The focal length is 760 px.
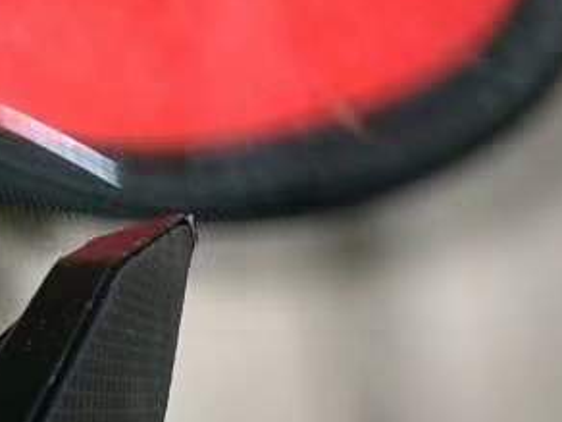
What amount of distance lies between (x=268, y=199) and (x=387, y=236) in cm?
3.8

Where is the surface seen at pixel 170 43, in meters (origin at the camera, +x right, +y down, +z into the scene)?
(-0.024, -0.037, 0.171)

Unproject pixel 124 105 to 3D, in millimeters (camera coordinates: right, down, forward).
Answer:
(-33, -23, 165)

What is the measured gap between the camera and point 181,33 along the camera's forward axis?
0.564 feet

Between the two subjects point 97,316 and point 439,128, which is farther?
point 439,128

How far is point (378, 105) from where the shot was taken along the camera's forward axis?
16.7 centimetres

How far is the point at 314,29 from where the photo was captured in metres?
0.17

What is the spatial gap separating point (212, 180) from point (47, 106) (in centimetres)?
3.8

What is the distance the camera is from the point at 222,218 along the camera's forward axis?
15.8 centimetres

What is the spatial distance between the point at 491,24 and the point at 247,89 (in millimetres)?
61

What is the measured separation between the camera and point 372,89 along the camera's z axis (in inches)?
6.64

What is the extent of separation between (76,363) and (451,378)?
4.51 inches

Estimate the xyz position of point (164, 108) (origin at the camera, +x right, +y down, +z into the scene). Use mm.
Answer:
(-25, -22, 166)

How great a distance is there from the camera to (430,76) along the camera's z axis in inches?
6.69

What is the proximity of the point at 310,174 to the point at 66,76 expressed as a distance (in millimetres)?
57

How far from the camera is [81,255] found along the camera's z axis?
8.4cm

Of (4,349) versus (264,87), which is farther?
(264,87)

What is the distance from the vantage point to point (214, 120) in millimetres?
165

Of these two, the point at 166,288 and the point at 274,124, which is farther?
the point at 274,124

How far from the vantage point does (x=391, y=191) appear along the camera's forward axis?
0.534 feet
